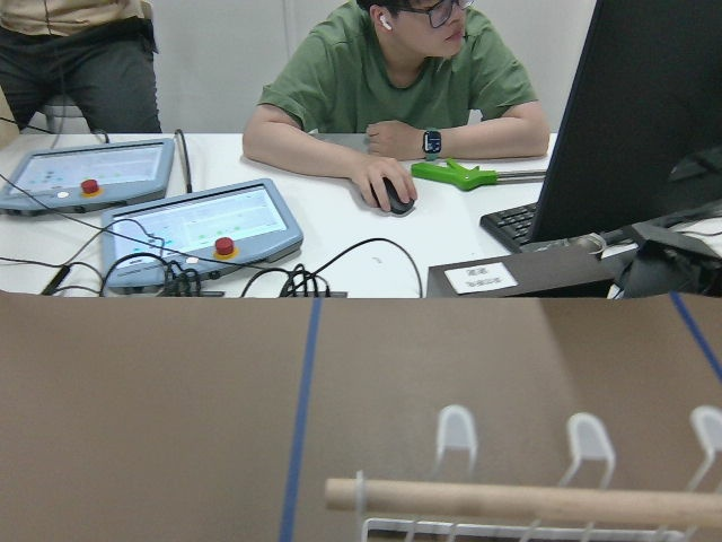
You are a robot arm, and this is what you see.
Looking at this photo, what's the depth of point 20,510? Reply in plain English. -> Close to 40.0cm.
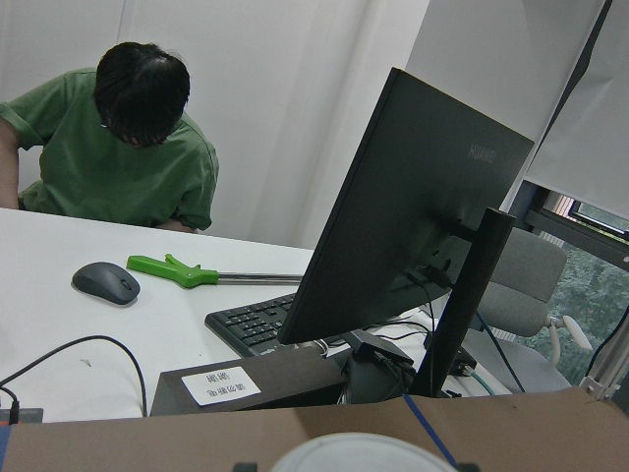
Looking at this photo, what's the depth of the white label near 221,386? Reply in plain English. -> Close to 51.8cm.
